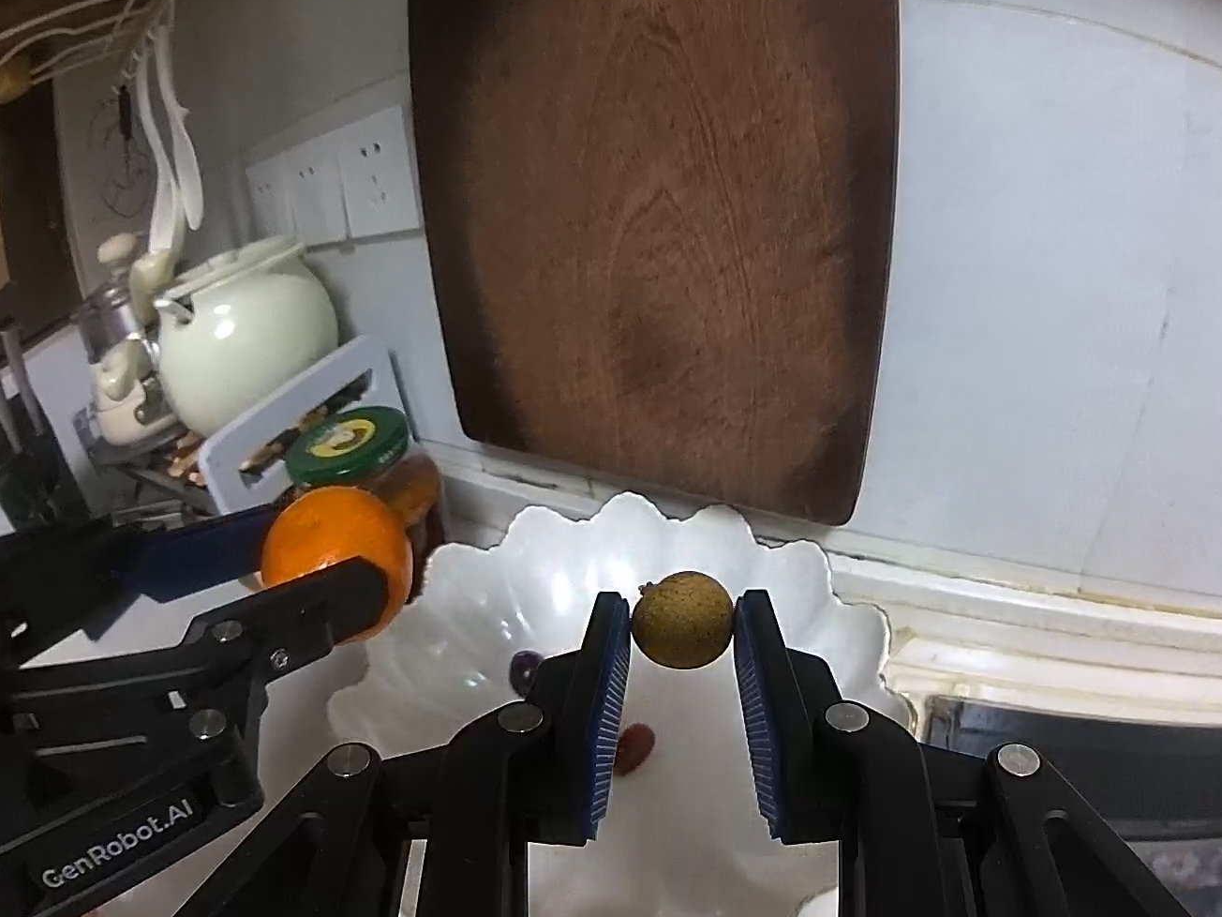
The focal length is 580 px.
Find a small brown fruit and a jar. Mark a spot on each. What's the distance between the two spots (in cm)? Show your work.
Small brown fruit: pixel (685, 617), depth: about 11.9 cm
Jar: pixel (363, 447), depth: about 29.3 cm
Gap across the image: about 18.5 cm
Depth gap = 29.3 - 11.9 = 17.4 cm
Total distance = sqrt(gap across the image^2 + depth gap^2) = sqrt(18.5^2 + 17.4^2) = 25.4 cm
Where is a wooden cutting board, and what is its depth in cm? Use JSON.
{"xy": [654, 33], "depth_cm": 20.8}
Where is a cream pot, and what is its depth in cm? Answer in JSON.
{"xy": [243, 321], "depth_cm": 30.4}
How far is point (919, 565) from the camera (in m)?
0.335
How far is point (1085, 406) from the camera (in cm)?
24.3
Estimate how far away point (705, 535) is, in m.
0.357
